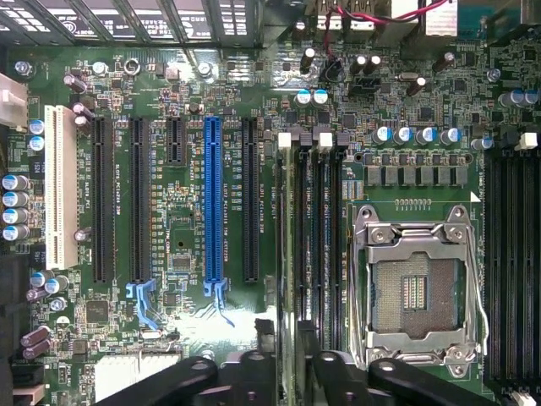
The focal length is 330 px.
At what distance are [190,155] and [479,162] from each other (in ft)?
0.566

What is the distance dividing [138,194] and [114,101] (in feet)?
0.182

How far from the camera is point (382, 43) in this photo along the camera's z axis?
0.625ft

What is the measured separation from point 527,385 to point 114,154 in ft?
0.903

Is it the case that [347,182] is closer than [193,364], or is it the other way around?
[193,364]

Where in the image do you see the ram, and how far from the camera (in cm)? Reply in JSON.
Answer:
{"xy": [289, 238], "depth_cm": 19.2}

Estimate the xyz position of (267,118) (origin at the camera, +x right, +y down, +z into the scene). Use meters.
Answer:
(-0.001, -0.051, 0.192)

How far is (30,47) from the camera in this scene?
186mm

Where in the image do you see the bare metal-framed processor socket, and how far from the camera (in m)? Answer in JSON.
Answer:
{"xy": [414, 292], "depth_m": 0.195}

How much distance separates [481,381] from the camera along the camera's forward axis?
200mm

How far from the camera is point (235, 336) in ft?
0.631

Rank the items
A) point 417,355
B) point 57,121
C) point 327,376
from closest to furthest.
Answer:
point 327,376
point 57,121
point 417,355

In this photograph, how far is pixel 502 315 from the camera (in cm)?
19.8

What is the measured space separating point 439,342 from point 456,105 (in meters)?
0.141

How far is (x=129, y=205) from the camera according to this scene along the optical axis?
18.9 centimetres

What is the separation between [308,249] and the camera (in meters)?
0.193

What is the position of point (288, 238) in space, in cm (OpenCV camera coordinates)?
(1.1, 1.8, 19.2)

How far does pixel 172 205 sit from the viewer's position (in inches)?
7.51

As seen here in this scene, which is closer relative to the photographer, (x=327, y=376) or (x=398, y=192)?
(x=327, y=376)
